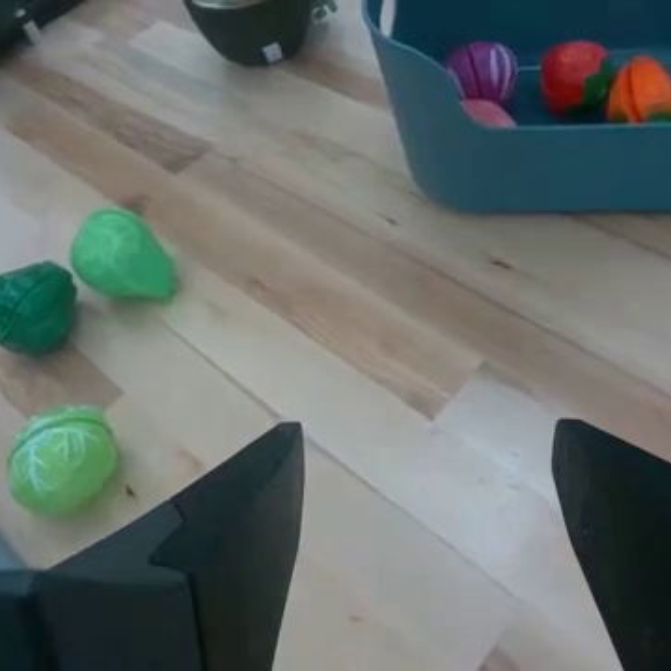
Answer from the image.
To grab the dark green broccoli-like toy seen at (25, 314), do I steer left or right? Horizontally, the dark green broccoli-like toy seen at (25, 314) is offset from the gripper to the left.
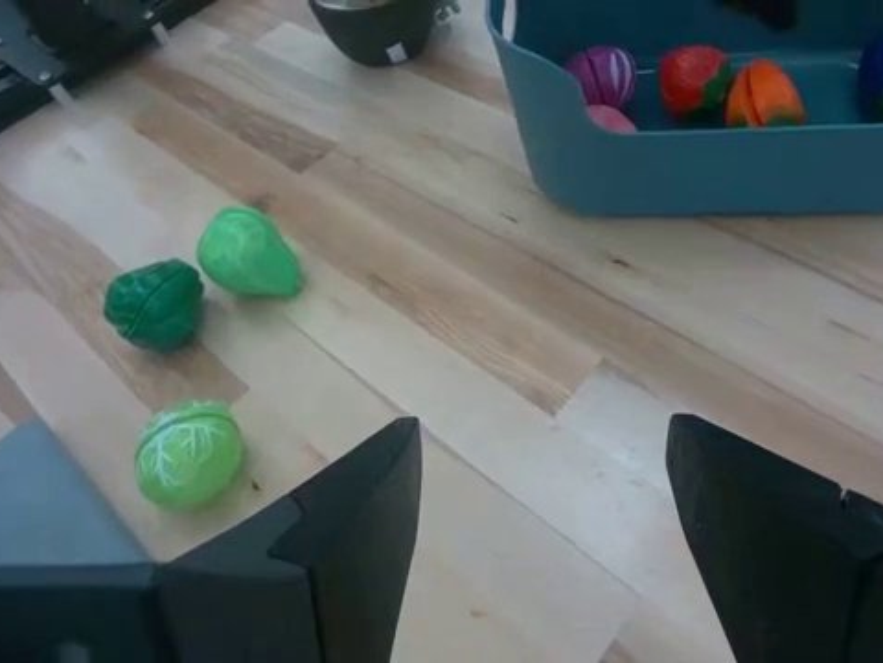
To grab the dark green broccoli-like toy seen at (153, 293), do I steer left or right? Horizontally, the dark green broccoli-like toy seen at (153, 293) is offset from the gripper to the left.
